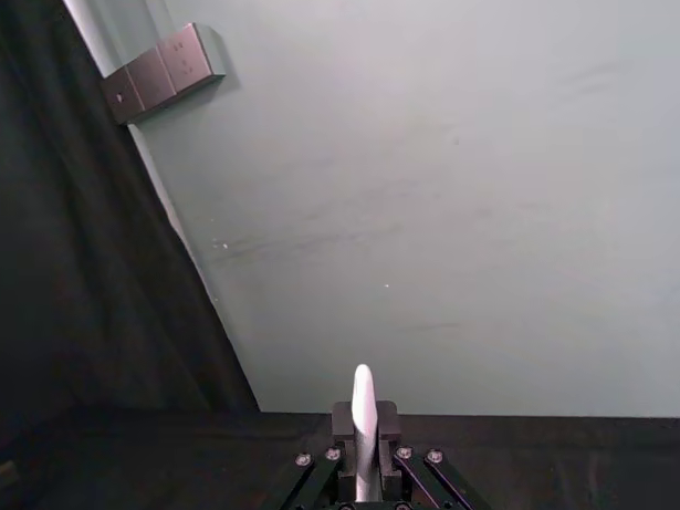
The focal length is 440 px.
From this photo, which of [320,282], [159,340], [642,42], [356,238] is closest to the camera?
[642,42]

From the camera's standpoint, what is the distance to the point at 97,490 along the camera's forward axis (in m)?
0.532

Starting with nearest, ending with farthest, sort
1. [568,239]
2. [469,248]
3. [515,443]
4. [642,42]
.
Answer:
[515,443]
[642,42]
[568,239]
[469,248]

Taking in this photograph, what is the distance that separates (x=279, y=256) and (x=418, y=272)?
275mm

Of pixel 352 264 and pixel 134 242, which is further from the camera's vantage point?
pixel 134 242

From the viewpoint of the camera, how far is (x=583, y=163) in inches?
23.37

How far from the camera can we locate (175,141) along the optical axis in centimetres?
85.0

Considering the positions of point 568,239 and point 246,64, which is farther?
point 246,64

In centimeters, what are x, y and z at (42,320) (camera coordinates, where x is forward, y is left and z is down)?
(79.0, 54.9, 12.0)

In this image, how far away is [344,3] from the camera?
25.00 inches

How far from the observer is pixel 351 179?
2.409 feet

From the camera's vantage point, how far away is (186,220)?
36.10 inches

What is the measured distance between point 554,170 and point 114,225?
79.2 centimetres

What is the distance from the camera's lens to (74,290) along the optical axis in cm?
82.3

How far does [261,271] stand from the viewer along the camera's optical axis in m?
0.885

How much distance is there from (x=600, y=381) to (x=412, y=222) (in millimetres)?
390

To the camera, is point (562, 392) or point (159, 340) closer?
point (562, 392)

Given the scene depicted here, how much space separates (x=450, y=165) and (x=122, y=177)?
0.631 meters

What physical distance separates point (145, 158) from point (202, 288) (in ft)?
0.961

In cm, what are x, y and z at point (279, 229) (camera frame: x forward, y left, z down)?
(82.9, 11.6, -4.9)

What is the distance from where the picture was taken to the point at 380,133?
0.686 m

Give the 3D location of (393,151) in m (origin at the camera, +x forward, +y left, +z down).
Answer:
(0.690, -0.084, -0.165)

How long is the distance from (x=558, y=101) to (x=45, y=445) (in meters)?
0.940
